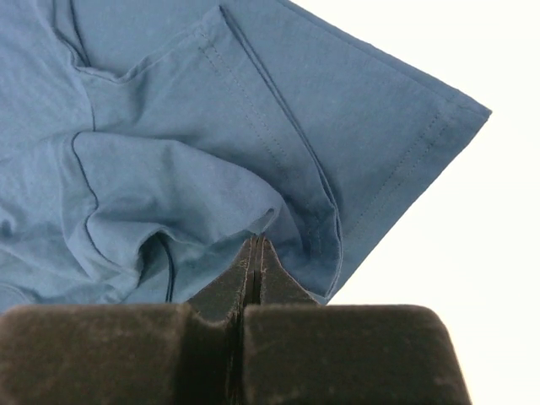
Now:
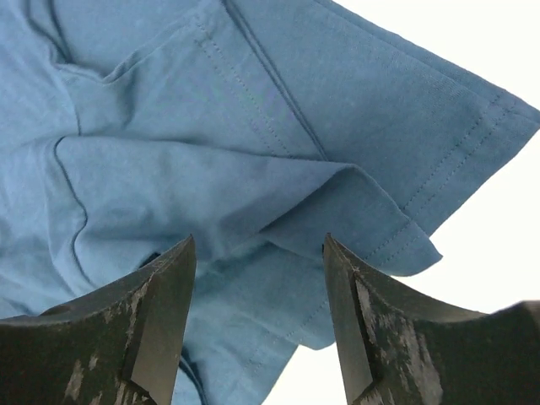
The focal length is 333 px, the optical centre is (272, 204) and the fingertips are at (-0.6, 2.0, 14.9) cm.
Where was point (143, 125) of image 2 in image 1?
[152, 121]
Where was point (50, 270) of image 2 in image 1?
[63, 252]
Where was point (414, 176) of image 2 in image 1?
[386, 164]
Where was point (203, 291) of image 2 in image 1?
[200, 270]
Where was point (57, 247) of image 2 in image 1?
[70, 231]
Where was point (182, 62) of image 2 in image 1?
[187, 66]
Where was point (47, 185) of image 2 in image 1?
[64, 175]
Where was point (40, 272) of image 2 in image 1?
[54, 254]
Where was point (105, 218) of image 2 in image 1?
[116, 204]
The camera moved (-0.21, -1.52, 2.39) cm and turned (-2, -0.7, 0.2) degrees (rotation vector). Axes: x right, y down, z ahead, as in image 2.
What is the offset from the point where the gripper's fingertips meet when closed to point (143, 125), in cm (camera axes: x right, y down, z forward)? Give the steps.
Match in image 1: (152, 121)
Lens distortion: small
Corrected for the turn = (152, 121) rotated by (2, 0.7, -0.2) degrees = (155, 109)
Shift in y = 109 - 125 = -16 px
Pixels from centre = 109 - 204 = -95 px
Depth = (focal length * move down - pixels from centre * move ahead) / shift = (333 * (-1.52) - (-95) * 2.39) / (-16) = (-506.16 - (-227.05)) / (-16) = -279.11 / (-16) = 17.4 cm
Right of the camera = (x - centre x) * depth / focal length = (143 - 272) * 17.4 / 333 = -6.7 cm
Down from the camera = (y - centre y) * depth / focal length = (125 - 204) * 17.4 / 333 = -4.1 cm
Offset = (right, down, depth) - fingertips = (-6.7, -4.1, 17.4) - (-0.6, 2.0, 14.9) = (-6.1, -6.1, 2.5) cm
If I closed now, would that point be between the fingertips? no
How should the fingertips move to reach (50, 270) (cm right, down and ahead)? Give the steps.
Match in image 1: (63, 252)
Lens distortion: small
Corrected for the turn = (63, 252) rotated by (2, 0.7, -0.2) degrees = (70, 241)
Shift in y = 241 - 270 = -29 px
Pixels from centre = 241 - 204 = 37 px
Depth = (focal length * move down - pixels from centre * move ahead) / shift = (333 * (-1.52) - 37 * 2.39) / (-29) = (-506.16 - 88.43) / (-29) = -594.59 / (-29) = 20.5 cm
Right of the camera: about -13.9 cm
Down from the camera: about 4.1 cm
Offset = (right, down, depth) - fingertips = (-13.9, 4.1, 20.5) - (-0.6, 2.0, 14.9) = (-13.3, 2.1, 5.6) cm
If I closed now, would that point be between the fingertips? no
